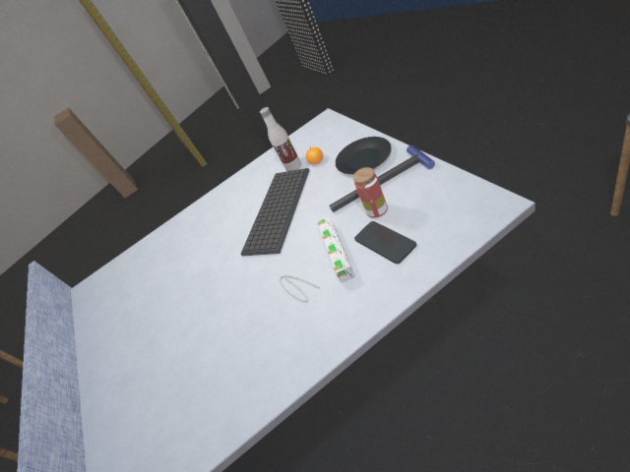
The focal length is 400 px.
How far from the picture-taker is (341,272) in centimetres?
94.8

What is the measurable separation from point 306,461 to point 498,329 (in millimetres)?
837

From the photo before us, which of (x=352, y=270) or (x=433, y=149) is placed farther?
(x=433, y=149)

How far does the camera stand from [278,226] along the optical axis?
3.878ft

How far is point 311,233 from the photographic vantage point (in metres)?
1.132

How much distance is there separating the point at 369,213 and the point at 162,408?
0.692m

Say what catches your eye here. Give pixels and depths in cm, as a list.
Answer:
- keyboard (276,213): 122.7 cm
- plate (363,154): 128.2 cm
- phone (386,242): 99.4 cm

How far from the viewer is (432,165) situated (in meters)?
1.118

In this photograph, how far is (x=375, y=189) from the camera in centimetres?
100.6

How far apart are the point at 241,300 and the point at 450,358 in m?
0.844

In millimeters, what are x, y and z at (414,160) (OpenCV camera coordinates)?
(286, -215, 1143)

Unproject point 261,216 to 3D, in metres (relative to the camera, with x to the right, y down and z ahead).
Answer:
(-0.167, -0.060, 1.246)

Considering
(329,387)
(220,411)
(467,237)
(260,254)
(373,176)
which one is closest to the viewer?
(220,411)

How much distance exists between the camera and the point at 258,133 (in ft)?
7.983

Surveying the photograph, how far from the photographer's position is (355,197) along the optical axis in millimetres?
1142

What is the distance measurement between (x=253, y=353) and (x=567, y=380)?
102.8cm

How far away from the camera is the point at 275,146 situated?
130.6cm

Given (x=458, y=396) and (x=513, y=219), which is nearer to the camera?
(x=513, y=219)
